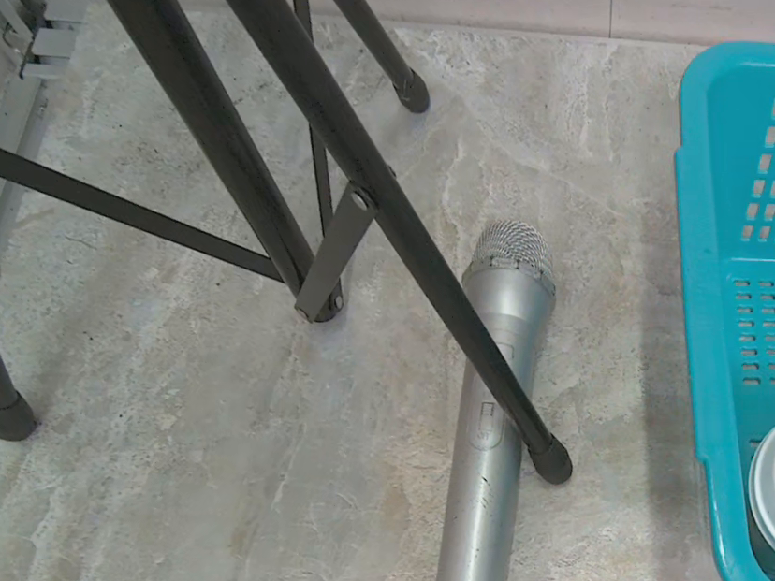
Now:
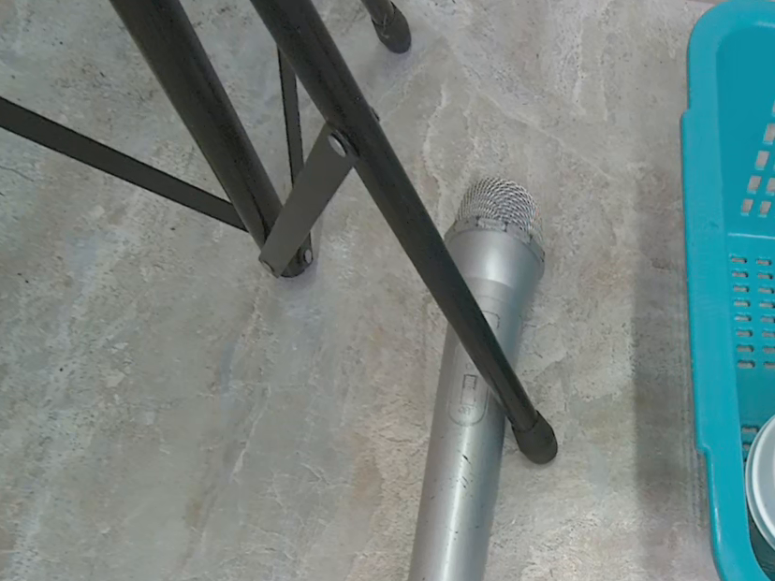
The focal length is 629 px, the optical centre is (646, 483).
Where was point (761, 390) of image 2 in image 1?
[766, 405]
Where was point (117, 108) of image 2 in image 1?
[169, 179]
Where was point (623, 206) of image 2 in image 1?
[630, 238]
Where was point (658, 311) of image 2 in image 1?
[665, 335]
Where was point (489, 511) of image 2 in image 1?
[508, 530]
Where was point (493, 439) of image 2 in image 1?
[511, 461]
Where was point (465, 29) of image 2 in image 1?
[479, 87]
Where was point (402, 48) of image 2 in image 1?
[422, 108]
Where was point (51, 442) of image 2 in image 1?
[112, 481]
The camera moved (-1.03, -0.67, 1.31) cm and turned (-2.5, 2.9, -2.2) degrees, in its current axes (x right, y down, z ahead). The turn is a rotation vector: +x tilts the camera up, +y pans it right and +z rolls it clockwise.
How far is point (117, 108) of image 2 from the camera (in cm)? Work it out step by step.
Match in image 1: (169, 179)
Lens distortion: small, but non-square pixels can throw off triangulation
Depth: about 33.1 cm
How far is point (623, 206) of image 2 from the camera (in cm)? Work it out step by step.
Match in image 1: (630, 238)
Lens distortion: small, but non-square pixels can throw off triangulation
Depth: about 36.3 cm
